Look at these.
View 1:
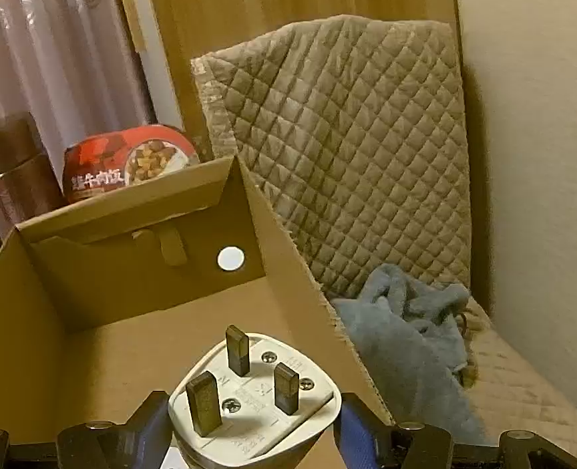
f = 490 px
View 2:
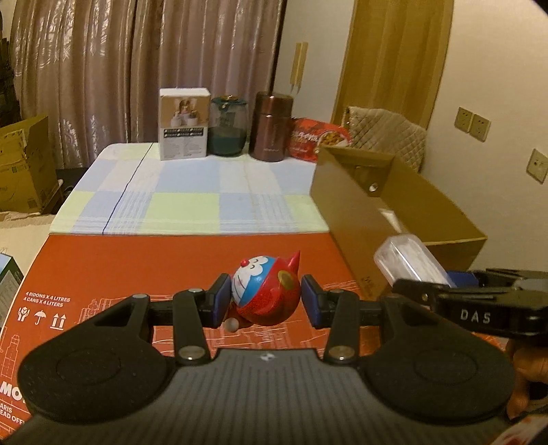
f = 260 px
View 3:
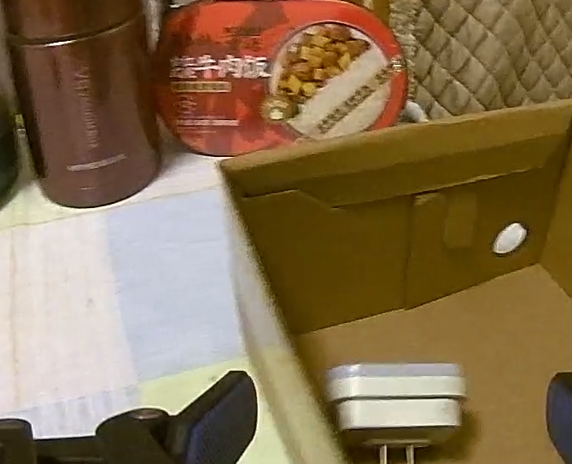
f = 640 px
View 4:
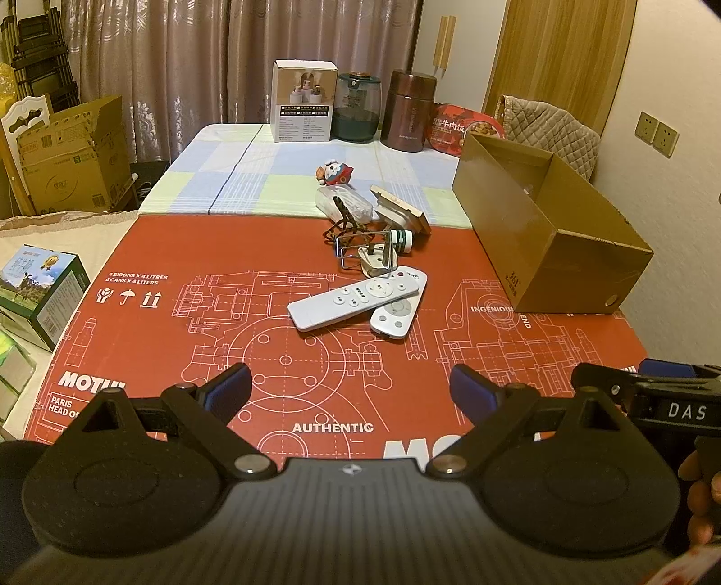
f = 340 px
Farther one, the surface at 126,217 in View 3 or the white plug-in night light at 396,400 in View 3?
The more distant is the surface at 126,217 in View 3.
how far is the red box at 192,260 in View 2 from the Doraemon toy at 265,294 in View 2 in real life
28.5 cm
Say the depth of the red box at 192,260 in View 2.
39.1 cm from the camera.
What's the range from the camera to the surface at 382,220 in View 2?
Close to 32.7 cm.
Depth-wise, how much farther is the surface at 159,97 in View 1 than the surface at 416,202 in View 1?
Roughly 32.3 cm farther from the camera.
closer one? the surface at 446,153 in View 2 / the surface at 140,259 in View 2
The surface at 140,259 in View 2 is nearer the lens.
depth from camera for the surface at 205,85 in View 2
Approximately 137.4 cm.
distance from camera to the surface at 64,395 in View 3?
It's 35.2 cm away.
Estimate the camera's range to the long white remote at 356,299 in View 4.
Its depth is about 36.1 cm.
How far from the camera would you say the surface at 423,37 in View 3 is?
Maybe 59.4 cm.
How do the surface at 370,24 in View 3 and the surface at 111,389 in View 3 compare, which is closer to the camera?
The surface at 111,389 in View 3.
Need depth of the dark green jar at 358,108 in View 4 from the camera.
About 70.8 cm.
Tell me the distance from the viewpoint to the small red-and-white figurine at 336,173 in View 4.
Depth: 55.2 cm.
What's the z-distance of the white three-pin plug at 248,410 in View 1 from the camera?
Close to 12.5 cm.
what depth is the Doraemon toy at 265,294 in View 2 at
The Doraemon toy at 265,294 in View 2 sits about 13.3 cm away.
